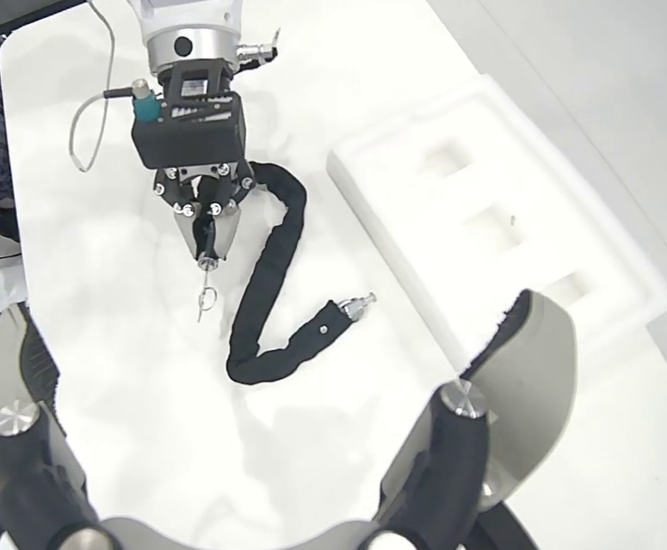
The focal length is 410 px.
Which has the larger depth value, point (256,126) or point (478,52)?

Point (478,52)

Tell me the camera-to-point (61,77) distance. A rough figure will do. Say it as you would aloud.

Five hundred eight millimetres

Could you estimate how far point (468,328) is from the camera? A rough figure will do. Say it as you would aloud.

Four hundred seven millimetres

